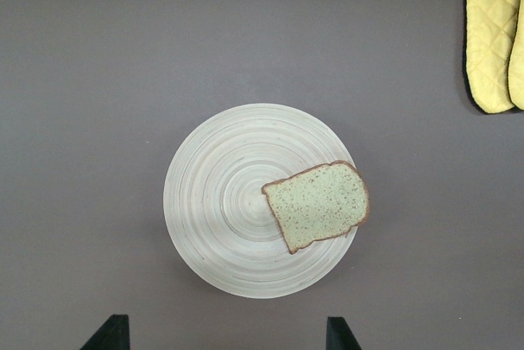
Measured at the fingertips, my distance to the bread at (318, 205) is 35.7 cm.
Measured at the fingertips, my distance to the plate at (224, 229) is 37.5 cm.
